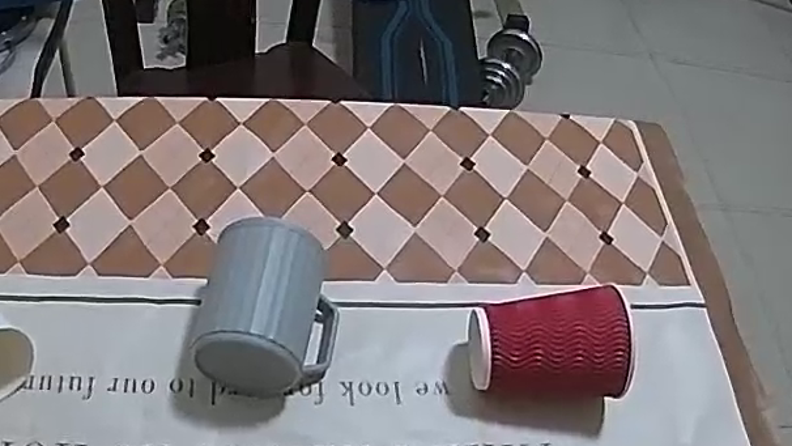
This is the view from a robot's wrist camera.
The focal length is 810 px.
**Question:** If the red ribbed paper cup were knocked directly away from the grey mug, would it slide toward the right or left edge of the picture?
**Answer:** right

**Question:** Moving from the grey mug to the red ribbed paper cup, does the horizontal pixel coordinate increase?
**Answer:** yes

